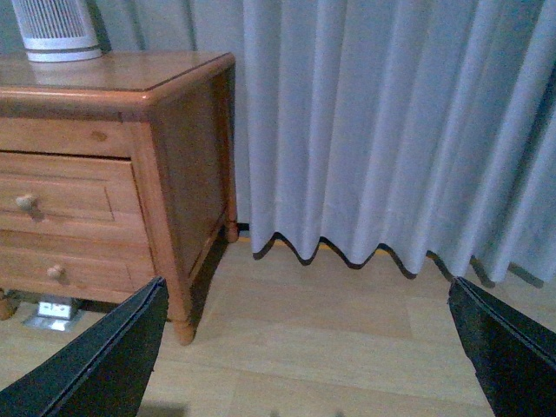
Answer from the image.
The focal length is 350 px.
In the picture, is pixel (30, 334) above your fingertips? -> No.
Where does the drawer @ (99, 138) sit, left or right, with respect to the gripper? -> Left, that's it.
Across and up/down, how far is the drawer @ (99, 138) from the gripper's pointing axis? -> It's 23.5 centimeters to the left and 6.7 centimeters down.
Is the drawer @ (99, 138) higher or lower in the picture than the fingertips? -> The drawer @ (99, 138) is higher in the picture.
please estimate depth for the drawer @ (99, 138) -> About 43.4 centimeters from the camera.
